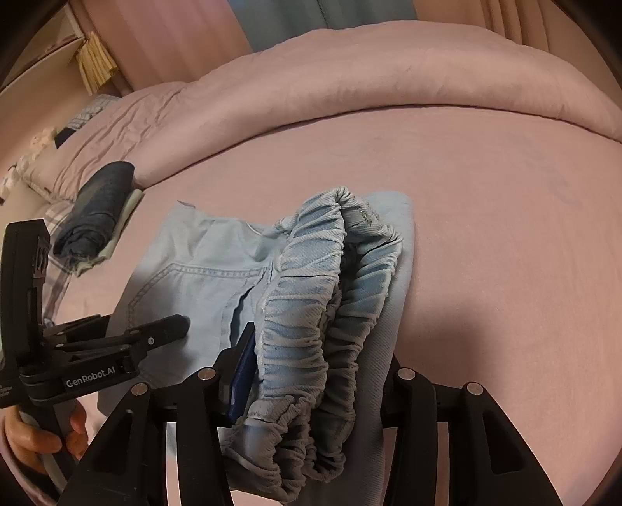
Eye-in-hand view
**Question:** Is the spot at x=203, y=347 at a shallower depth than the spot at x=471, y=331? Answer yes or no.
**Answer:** No.

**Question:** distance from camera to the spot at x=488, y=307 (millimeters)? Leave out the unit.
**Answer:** 101

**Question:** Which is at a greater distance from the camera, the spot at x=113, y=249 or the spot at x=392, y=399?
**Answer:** spot at x=113, y=249

